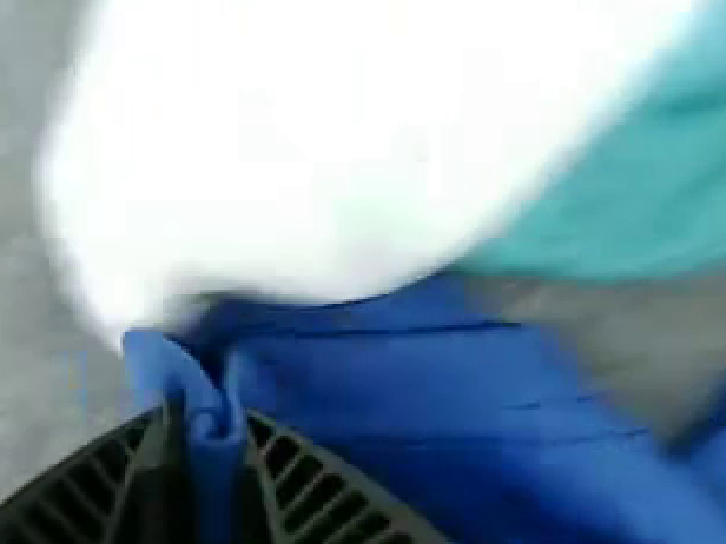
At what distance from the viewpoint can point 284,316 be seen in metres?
0.15

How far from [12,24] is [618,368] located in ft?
0.36

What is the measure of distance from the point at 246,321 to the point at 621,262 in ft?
0.17

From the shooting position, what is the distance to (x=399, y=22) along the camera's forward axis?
139 millimetres

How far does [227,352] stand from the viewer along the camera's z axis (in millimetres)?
147

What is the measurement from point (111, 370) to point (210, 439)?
2.12 inches

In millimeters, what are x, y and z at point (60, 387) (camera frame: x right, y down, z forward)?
(-50, 19, 175)

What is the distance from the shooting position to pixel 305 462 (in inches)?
4.64

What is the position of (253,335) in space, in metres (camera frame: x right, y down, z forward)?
(-0.015, 0.009, 0.148)

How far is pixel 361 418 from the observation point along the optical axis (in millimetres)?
152

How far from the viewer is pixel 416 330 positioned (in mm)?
151

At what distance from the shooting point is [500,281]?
16.9cm

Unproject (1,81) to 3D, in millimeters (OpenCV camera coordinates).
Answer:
(-51, -27, 147)

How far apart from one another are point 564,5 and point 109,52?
0.197ft

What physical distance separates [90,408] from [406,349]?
60 mm

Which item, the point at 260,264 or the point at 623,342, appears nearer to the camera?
the point at 260,264

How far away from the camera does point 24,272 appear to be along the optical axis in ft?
0.54

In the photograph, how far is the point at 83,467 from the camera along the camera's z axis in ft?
0.37

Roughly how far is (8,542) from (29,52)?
2.90 inches
